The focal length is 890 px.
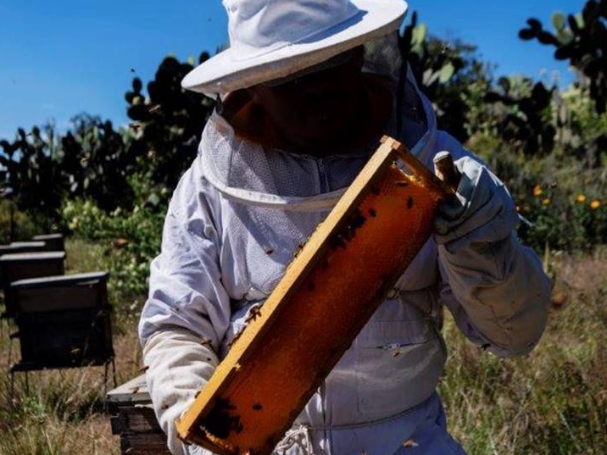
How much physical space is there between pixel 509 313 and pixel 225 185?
751mm

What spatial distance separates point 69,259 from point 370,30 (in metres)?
13.5

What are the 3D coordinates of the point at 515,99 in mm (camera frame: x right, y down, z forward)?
(3381, -2043, 14399)

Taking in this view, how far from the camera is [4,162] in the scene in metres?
22.7

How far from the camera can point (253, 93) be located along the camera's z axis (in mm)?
2236

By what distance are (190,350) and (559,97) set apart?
12876 millimetres

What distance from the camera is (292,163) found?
218cm

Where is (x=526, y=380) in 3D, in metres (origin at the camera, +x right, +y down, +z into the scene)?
(1.22, 0.83, 4.84)

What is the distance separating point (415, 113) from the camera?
2.30 meters

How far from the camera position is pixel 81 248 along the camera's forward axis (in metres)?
16.4

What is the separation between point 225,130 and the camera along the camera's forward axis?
2282mm

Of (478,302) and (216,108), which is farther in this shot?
(216,108)

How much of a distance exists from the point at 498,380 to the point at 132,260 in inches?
232

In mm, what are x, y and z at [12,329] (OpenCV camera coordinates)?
(-3139, 1095, 9490)

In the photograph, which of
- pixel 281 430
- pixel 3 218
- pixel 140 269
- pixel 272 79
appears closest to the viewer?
pixel 281 430

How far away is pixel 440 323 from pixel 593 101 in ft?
42.5

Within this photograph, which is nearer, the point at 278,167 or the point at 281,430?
the point at 281,430

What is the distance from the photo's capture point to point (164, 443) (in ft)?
9.94

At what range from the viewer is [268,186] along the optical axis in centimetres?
219

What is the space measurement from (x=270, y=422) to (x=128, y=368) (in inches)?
214

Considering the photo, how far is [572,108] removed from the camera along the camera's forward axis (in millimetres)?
14741

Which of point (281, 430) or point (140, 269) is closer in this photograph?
point (281, 430)

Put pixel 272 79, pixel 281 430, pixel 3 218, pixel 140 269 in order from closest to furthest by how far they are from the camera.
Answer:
pixel 281 430 < pixel 272 79 < pixel 140 269 < pixel 3 218
